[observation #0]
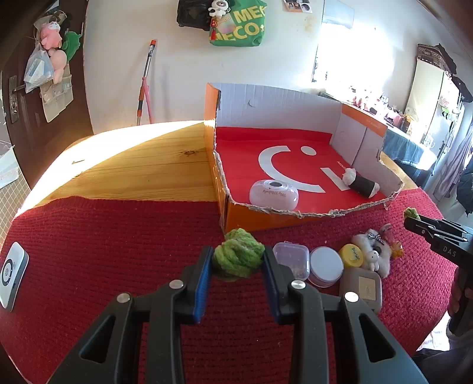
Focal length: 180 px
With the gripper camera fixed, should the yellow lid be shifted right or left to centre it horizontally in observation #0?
Left
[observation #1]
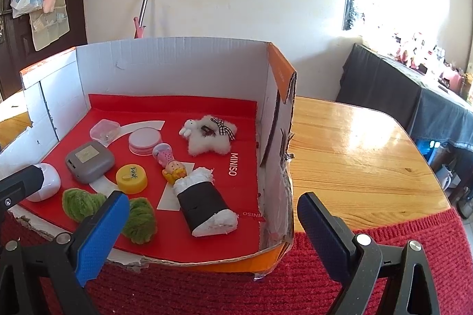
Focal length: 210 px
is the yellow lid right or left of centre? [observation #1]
Left
